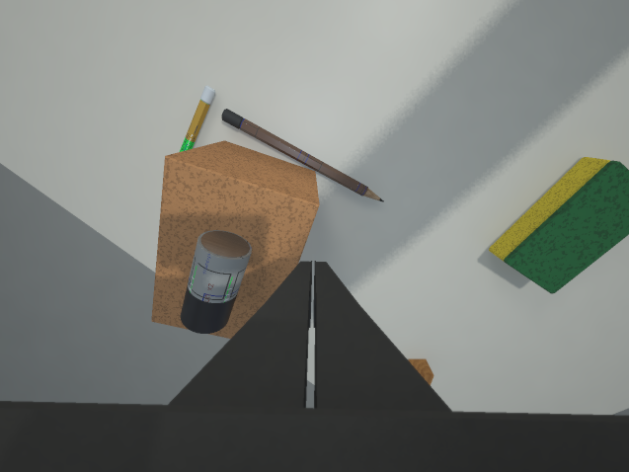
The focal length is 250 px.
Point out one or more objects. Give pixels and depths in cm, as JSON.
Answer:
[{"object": "battery", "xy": [214, 280], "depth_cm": 11.8}, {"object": "box", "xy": [237, 207], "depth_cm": 12.9}, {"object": "pencil", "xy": [296, 153], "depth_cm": 20.0}, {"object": "sponge", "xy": [570, 224], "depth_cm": 21.0}, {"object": "cube", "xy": [423, 368], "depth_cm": 30.5}]

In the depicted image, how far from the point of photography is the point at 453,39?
0.178 m

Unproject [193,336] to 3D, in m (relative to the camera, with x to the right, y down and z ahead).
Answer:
(-0.585, 0.483, 1.203)

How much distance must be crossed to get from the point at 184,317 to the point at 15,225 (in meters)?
1.345

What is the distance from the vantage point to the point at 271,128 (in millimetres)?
200

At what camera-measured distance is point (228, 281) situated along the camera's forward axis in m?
0.121

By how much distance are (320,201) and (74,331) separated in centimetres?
155.7

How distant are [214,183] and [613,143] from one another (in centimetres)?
31.8

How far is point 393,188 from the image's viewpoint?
22.3cm

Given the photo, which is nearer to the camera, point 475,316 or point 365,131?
point 365,131

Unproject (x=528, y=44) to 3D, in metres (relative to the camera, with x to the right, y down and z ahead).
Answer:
(0.155, -0.138, 0.180)

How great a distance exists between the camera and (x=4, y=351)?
1.222 meters

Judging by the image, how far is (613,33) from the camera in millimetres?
178

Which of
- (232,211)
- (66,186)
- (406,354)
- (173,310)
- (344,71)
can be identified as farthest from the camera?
(406,354)

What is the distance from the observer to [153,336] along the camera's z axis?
47.19 inches

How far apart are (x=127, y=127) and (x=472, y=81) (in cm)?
27.0

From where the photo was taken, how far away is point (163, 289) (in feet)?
0.494

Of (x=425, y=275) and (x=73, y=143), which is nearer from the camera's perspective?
(x=73, y=143)
